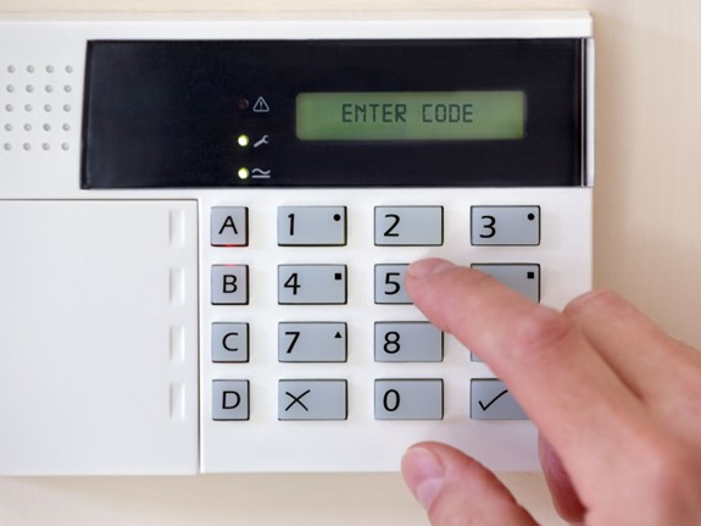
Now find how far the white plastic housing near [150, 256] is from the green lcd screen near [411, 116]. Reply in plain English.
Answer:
~7.0 centimetres
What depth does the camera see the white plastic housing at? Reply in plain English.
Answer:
26.2 centimetres or so.
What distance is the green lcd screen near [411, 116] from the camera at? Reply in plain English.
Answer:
Estimated at 26.1 centimetres.
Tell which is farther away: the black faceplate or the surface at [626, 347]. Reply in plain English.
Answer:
The farther one is the black faceplate.
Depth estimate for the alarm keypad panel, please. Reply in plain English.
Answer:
It's about 26.1 centimetres away.
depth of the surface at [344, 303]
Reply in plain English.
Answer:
Roughly 26.1 centimetres from the viewpoint.
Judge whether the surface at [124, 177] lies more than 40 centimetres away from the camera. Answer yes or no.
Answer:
no
